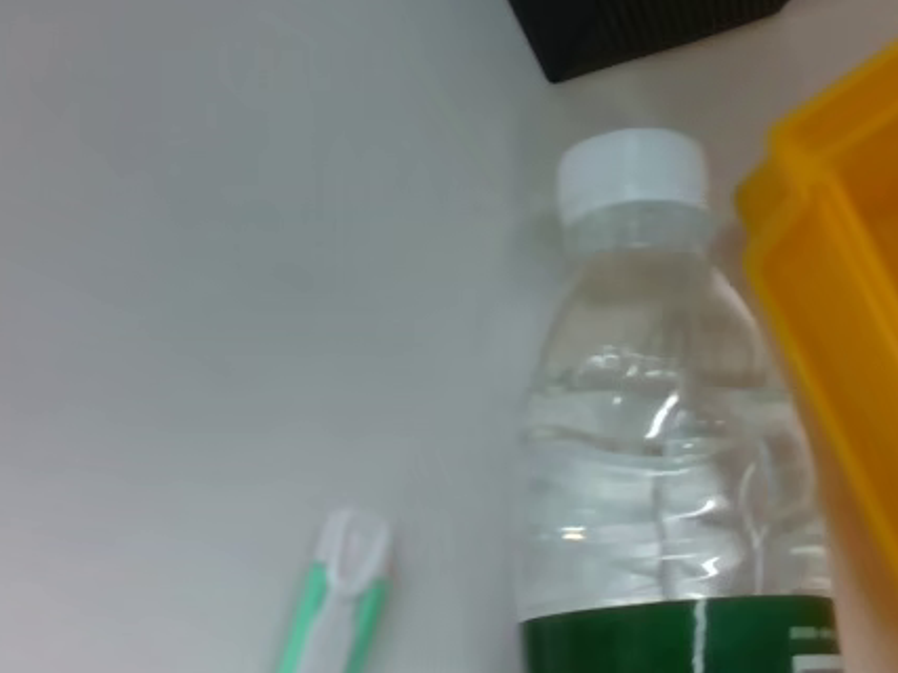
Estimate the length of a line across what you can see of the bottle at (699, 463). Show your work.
True span: about 5.3 cm
Edges: (519, 482), (808, 453)
Apparent span = sqrt((808 - 519)^2 + (482 - 453)^2) = 290 px
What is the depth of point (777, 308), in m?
0.270
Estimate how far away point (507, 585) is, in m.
0.267
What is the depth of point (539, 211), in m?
0.297
